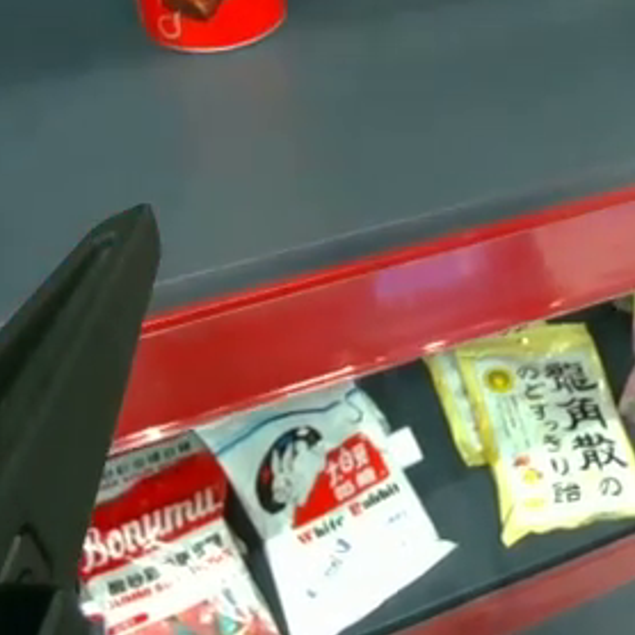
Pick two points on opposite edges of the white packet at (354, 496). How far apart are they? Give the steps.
Actual span ≈ 11.8 cm
Edges: (262, 537), (405, 475)
Apparent span = √((405 − 262)² + (537 − 475)²) = 156 px
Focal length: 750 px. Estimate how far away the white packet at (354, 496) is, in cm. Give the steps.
Distance = focal length × actual span ÷ apparent span = 750 × 11.8 ÷ 156 = 56.7 cm
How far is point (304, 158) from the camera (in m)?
0.28
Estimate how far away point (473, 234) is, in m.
0.25
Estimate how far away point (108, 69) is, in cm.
32.6
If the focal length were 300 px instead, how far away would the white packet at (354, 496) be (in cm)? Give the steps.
Distance = focal length × actual span ÷ apparent span = 300 × 11.8 ÷ 156 = 22.7 cm
